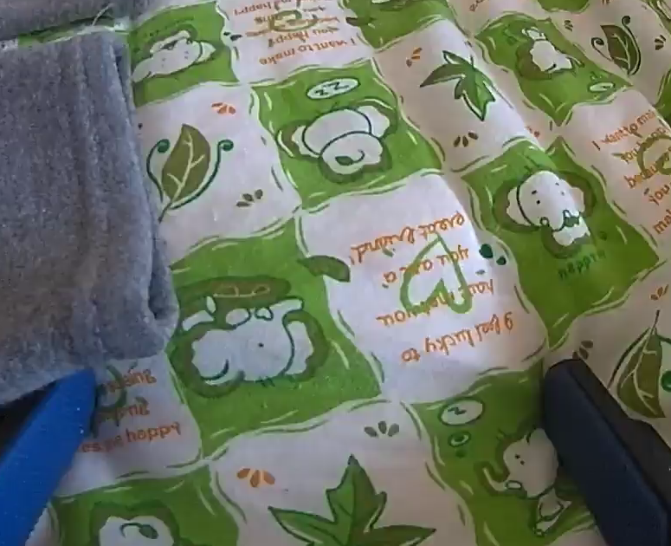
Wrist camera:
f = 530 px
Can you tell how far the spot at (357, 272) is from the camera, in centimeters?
11.4 centimeters.

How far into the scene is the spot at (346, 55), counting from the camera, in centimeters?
14.8 centimeters.

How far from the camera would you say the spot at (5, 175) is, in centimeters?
11.3 centimeters.

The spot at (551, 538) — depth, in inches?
3.5 inches.

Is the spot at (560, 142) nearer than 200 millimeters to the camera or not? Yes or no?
Yes.

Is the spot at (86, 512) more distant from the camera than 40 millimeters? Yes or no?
Yes.

